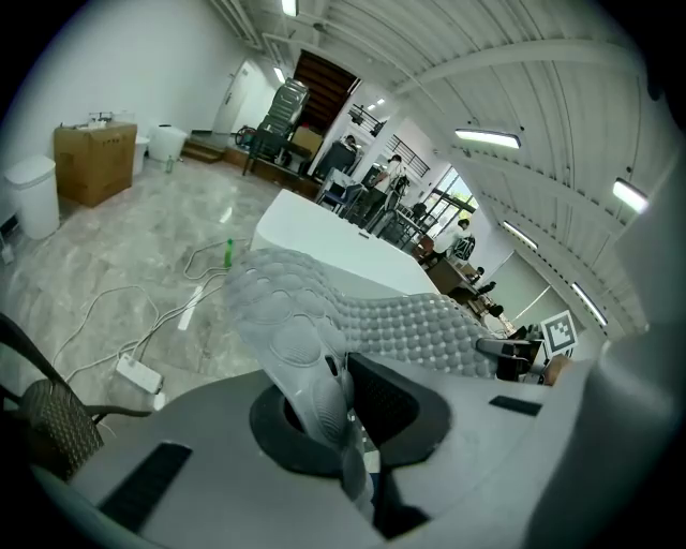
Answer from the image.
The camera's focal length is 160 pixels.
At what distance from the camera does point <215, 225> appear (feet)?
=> 3.9
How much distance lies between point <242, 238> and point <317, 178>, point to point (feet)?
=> 8.6
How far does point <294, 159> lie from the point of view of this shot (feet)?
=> 9.0
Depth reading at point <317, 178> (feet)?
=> 10.5
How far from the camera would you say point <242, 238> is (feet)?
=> 4.2
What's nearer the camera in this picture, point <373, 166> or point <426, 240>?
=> point <373, 166>
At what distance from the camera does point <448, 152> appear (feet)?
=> 9.6
